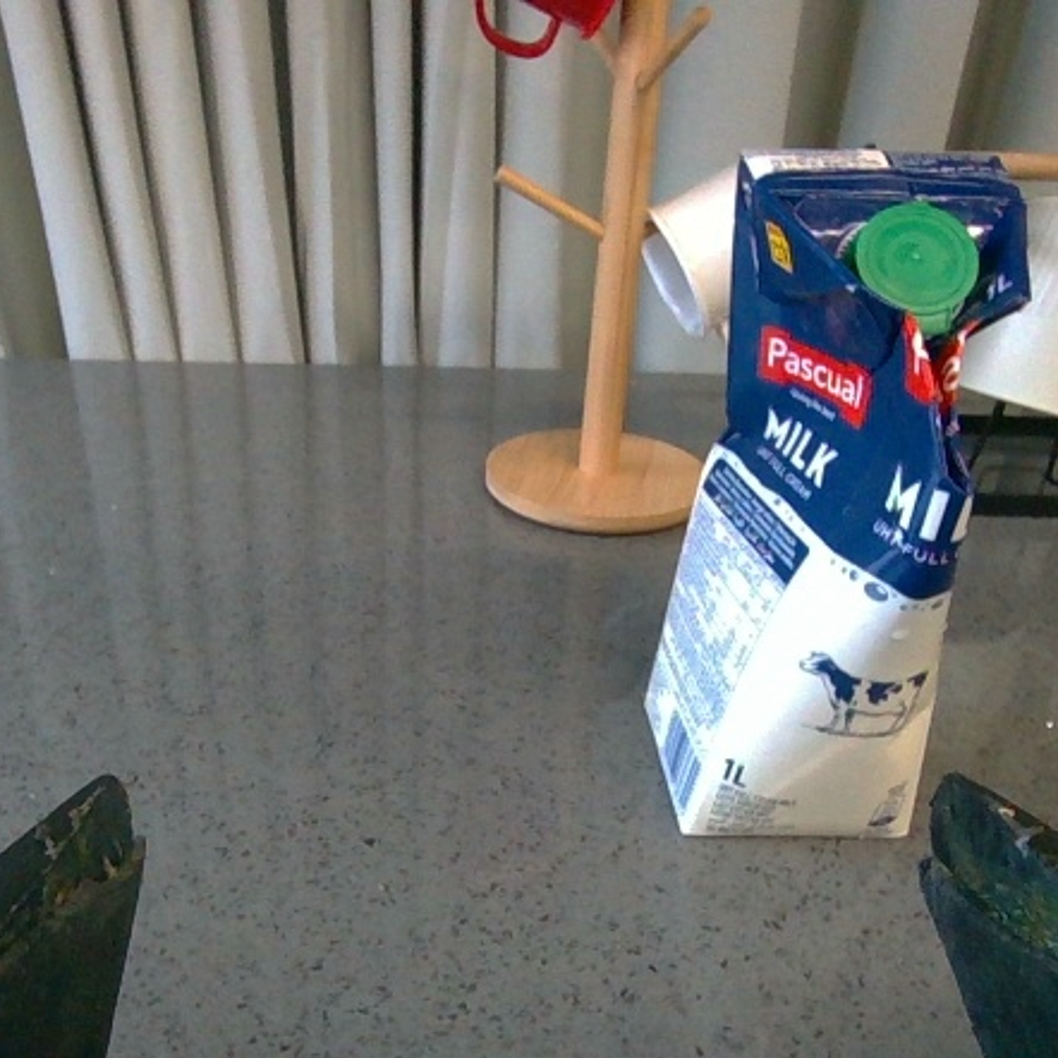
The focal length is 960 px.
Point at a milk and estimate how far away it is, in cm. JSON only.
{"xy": [824, 513], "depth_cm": 25.3}
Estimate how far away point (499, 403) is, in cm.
70.0
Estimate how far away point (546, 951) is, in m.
0.266
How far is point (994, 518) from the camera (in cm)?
53.7
